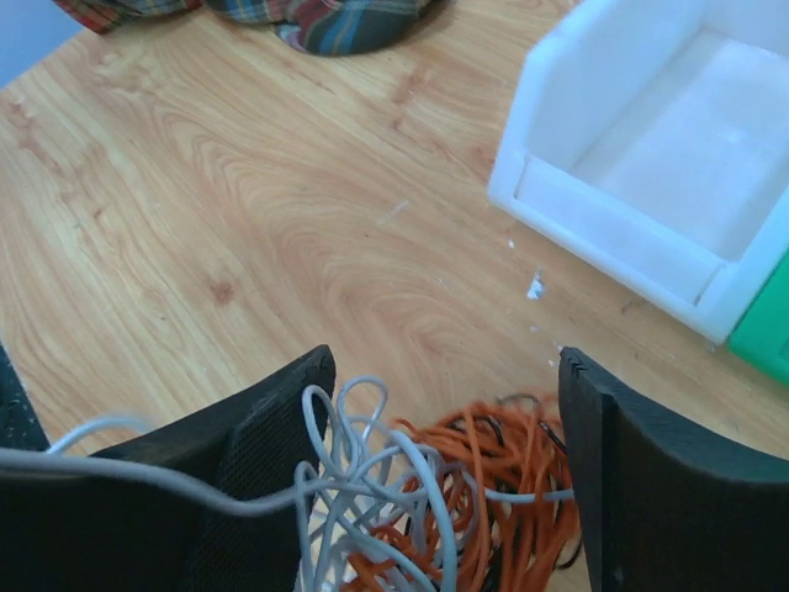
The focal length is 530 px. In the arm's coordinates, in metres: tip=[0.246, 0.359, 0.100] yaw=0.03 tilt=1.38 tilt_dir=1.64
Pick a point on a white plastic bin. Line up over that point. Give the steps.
White plastic bin: pixel (700, 105)
Spot straight below the gripper: (498, 438)
Error right in the image ≈ 0.113 m
Error up in the image ≈ 0.168 m
Image right, in the arm's axes = (cos(yaw), sin(yaw)) = (cos(0.03), sin(0.03)) = (1.000, 0.030)
Image up, in the arm's axes = (-sin(yaw), cos(yaw)) = (-0.030, 1.000)
Move = error right * image right + error up * image up = 0.113 * (1.000, 0.030) + 0.168 * (-0.030, 1.000) = (0.108, 0.171) m
Goal = tip + move = (0.246, 0.359) + (0.108, 0.171) = (0.354, 0.530) m
Length of the move = sqrt(0.108^2 + 0.171^2) = 0.202 m
Lined up before moving (within 0.02 m)? 0.202 >= 0.02, so no
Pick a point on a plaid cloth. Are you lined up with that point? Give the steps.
Plaid cloth: pixel (329, 27)
Spot straight below the gripper: (498, 438)
Error right in the image ≈ -0.106 m
Error up in the image ≈ 0.275 m
Image right, in the arm's axes = (cos(yaw), sin(yaw)) = (cos(0.03), sin(0.03)) = (1.000, 0.030)
Image up, in the arm's axes = (-sin(yaw), cos(yaw)) = (-0.030, 1.000)
Move = error right * image right + error up * image up = -0.106 * (1.000, 0.030) + 0.275 * (-0.030, 1.000) = (-0.114, 0.272) m
Goal = tip + move = (0.246, 0.359) + (-0.114, 0.272) = (0.132, 0.631) m
Length of the move = sqrt((-0.114)^2 + 0.272^2) = 0.295 m
Lined up (within 0.02 m)? 0.295 >= 0.02, so no
